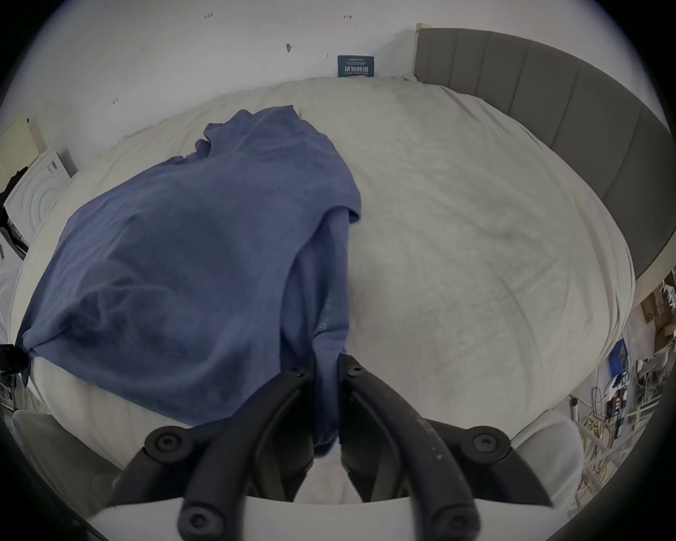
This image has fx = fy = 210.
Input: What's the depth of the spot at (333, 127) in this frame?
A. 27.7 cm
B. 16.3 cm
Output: A
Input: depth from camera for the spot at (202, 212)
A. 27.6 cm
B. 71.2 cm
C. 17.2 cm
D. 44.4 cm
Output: C
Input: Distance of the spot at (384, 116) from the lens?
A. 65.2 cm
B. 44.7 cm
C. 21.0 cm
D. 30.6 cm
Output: D
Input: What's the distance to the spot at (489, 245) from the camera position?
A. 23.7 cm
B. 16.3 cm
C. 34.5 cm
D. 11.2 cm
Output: B
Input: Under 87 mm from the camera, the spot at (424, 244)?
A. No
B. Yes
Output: A
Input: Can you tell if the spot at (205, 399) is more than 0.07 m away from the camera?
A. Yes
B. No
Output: A
